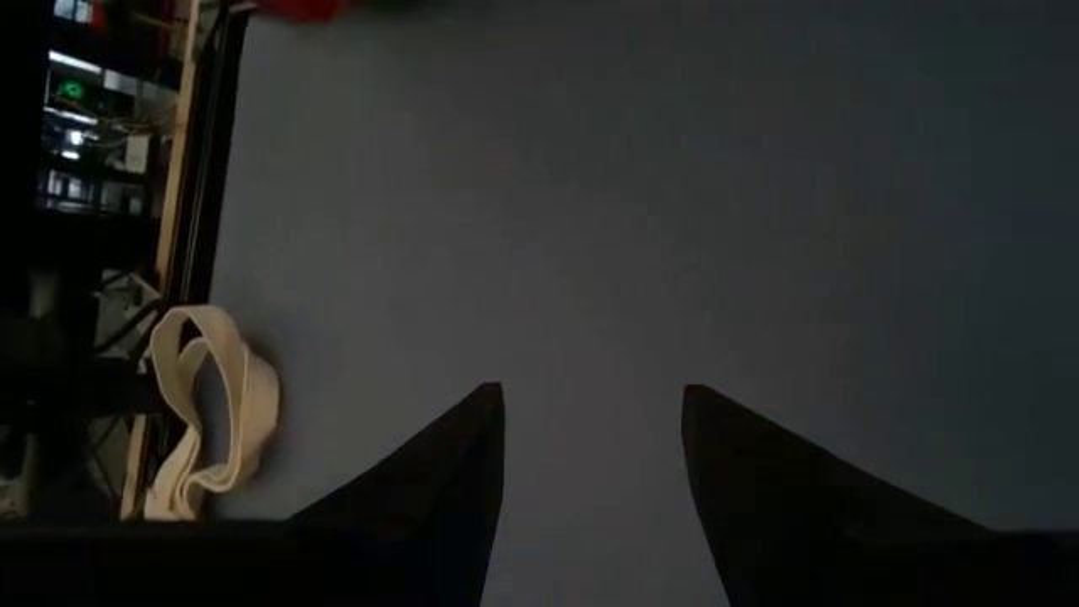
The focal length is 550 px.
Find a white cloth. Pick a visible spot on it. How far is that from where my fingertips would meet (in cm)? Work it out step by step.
Where the fingertips would meet: pixel (597, 400), depth ~ 10.9 cm
White cloth: pixel (181, 486), depth ~ 48.3 cm
Forward = object depth - fingertip depth = 48.3 - 10.9 = 37.4 cm
Right of the fingertips ~ -33.3 cm
Down from the fingertips ~ 14.1 cm
Total distance = sqrt(forward**2 + right**2 + down**2) = sqrt(37.4**2 + (-33.3)**2 + 14.1**2) = 52.0 cm
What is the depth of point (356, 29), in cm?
37.4
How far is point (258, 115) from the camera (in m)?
0.466
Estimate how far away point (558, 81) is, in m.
0.260
